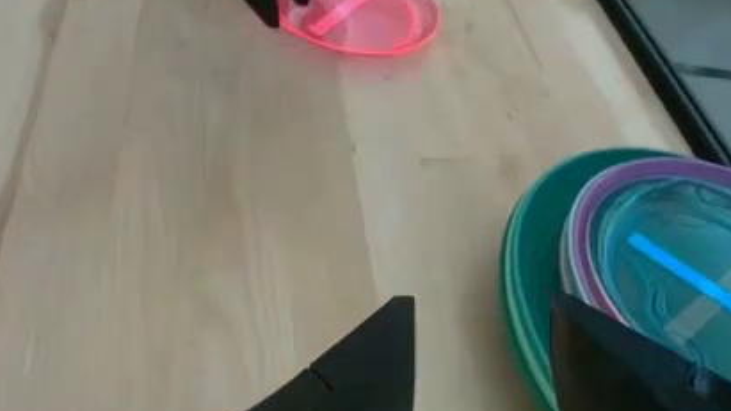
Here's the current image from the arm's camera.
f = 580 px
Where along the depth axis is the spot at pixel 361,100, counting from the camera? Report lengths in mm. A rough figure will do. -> 426 mm, roughly.
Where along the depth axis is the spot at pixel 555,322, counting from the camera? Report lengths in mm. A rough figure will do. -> 97 mm, roughly.
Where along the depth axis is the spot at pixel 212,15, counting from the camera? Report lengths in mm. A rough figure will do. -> 453 mm, roughly.
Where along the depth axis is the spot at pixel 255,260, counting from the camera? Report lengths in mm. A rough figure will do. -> 323 mm, roughly.
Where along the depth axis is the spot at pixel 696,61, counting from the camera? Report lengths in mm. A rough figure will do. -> 2341 mm, roughly.
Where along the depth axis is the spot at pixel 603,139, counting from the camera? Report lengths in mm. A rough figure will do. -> 457 mm, roughly.
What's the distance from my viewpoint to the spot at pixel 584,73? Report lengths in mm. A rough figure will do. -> The camera is 512 mm from the spot at pixel 584,73.
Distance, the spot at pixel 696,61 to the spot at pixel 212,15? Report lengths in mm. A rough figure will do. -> roughly 2476 mm
